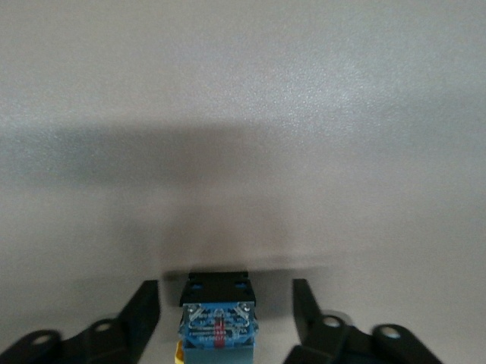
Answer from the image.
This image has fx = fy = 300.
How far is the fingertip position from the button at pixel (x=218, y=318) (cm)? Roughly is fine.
approx. 3 centimetres
